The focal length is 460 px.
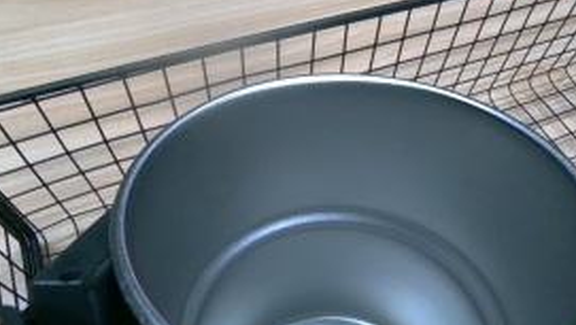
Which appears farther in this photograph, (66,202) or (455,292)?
(66,202)

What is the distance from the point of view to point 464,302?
0.09 m

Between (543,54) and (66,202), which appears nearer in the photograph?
(66,202)

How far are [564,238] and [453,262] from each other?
2.7 centimetres

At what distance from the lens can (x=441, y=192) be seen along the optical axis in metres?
0.09

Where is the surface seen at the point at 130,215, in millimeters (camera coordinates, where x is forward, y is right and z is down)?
(69, -23, 8)

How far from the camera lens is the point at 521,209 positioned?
8.1 cm

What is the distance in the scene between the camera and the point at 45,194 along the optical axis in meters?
0.20

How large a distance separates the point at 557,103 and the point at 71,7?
0.28 metres

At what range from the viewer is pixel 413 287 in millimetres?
103

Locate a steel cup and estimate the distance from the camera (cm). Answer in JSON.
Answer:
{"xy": [362, 264], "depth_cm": 10.8}

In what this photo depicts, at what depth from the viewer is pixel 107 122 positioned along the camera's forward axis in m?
0.23

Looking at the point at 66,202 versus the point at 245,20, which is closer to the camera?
the point at 66,202

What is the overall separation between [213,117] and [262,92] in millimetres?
11

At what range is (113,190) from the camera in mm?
203

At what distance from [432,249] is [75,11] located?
9.99 inches

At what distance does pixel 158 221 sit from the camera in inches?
3.07

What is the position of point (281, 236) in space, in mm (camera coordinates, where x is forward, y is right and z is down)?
(103, -1, 17)
